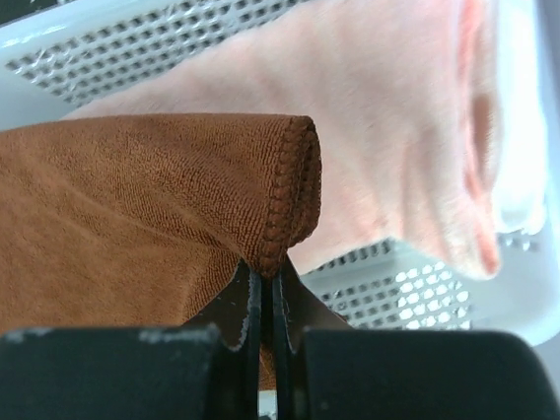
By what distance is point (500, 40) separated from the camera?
18.7cm

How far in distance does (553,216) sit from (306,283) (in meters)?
0.179

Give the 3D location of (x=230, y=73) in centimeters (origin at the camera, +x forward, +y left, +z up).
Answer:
(25.0, 3.3, 8.9)

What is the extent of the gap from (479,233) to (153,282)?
0.168 meters

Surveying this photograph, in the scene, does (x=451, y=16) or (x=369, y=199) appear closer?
(x=451, y=16)

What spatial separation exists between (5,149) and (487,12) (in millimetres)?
233

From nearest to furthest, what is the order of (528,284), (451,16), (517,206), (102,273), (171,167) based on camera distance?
(171,167) → (102,273) → (451,16) → (517,206) → (528,284)

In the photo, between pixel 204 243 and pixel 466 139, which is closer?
pixel 204 243

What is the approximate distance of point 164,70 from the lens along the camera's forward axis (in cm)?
27.8

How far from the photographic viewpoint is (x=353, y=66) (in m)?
0.227

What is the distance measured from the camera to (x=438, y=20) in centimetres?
18.7

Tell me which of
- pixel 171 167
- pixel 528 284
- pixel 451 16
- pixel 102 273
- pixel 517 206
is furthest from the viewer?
pixel 528 284

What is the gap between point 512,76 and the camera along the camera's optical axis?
19.1cm

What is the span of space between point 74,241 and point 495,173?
0.691ft

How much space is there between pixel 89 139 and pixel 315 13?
15.3 cm

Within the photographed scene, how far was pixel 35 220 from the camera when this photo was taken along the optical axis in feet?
0.555

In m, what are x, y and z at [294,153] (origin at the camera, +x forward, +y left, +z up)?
(0.127, -0.005, 0.019)

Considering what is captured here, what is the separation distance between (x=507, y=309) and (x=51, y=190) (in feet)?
0.865

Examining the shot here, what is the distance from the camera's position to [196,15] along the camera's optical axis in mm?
233

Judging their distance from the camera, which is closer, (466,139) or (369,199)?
(466,139)

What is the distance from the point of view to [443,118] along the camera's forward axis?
0.197 m

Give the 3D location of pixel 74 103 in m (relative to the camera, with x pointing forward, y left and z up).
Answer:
(0.286, 0.155, 0.081)

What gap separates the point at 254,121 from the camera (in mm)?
137
